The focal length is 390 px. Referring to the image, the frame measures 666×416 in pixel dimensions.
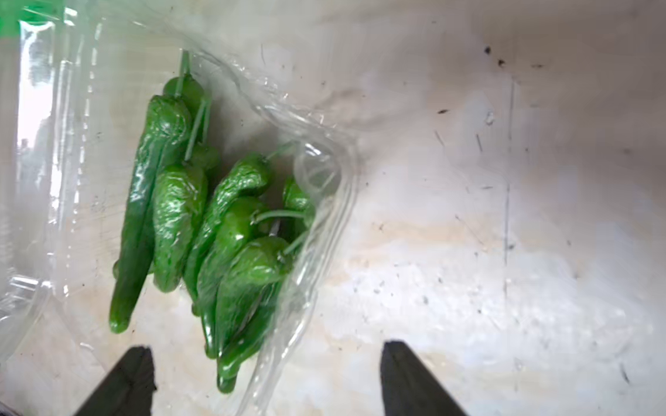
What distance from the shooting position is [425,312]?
17.6 cm

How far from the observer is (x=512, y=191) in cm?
15.0

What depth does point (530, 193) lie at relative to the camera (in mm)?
149

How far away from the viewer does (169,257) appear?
0.183 m

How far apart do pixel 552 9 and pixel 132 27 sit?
20.3 cm

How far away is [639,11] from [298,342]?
17.9cm

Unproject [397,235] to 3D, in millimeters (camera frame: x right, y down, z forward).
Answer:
(24, 10, 172)

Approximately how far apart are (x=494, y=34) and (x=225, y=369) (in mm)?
173

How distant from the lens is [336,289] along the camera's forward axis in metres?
0.192

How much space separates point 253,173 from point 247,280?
0.140 ft

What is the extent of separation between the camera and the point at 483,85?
0.474ft

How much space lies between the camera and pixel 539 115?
14.1cm

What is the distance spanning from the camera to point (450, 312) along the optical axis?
0.172m

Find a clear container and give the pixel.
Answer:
(341, 173)

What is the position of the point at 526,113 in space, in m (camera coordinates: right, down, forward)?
(0.062, -0.030, 0.142)

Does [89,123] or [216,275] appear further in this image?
[89,123]

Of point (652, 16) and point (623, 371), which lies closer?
point (652, 16)

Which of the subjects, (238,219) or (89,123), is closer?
(238,219)
